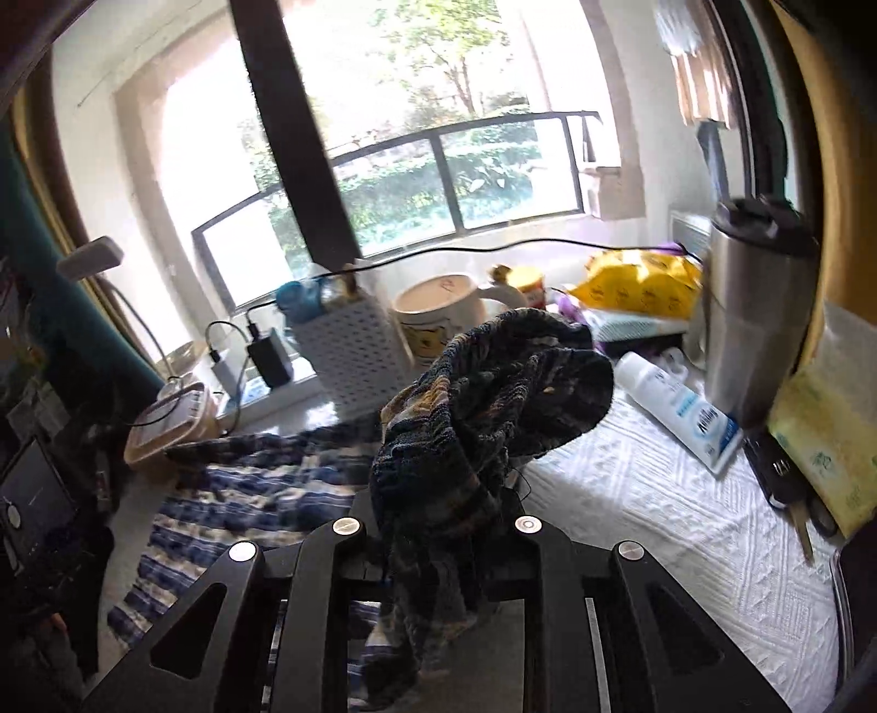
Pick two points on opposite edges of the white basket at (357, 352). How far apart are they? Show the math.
Real size ≈ 9.4 cm
Edges: (317, 375), (398, 332)
Apparent size = √((398 − 317)² + (375 − 332)²) = 92 px
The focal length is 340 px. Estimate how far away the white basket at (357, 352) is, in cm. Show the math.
Depth = focal length × real size ÷ apparent size = 340 × 9.4 ÷ 92 = 34.7 cm
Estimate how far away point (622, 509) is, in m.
0.190
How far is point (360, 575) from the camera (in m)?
0.067
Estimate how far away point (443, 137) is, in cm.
148.7
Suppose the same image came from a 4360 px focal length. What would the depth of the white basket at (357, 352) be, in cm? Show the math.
Depth = focal length × real size ÷ apparent size = 4360 × 9.4 ÷ 92 = 445.5 cm
